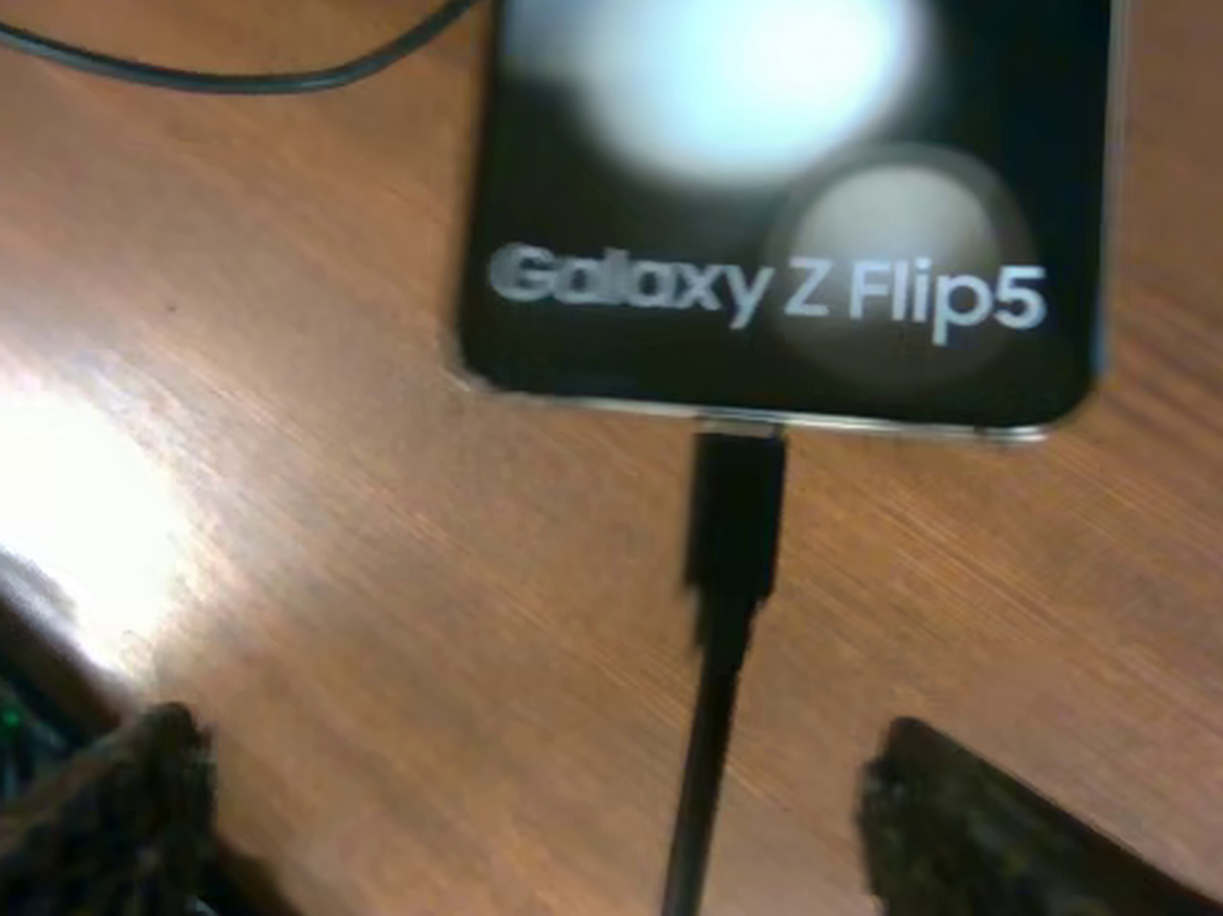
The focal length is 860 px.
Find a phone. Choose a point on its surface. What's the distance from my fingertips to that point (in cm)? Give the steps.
Where the fingertips would meet: pixel (544, 755), depth ≈ 9.5 cm
Phone: pixel (791, 224), depth ≈ 9.5 cm
Forward = object depth - fingertip depth = 9.5 - 9.5 = 0.0 cm
Right of the fingertips ≈ 2.7 cm
Down from the fingertips ≈ -5.9 cm
Total distance = sqrt(forward^2 + right^2 + down^2) = sqrt(0.0^2 + 2.7^2 + (-5.9)^2) = 6.5 cm
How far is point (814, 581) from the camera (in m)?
0.292
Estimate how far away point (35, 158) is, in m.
0.408
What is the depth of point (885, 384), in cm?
9.0
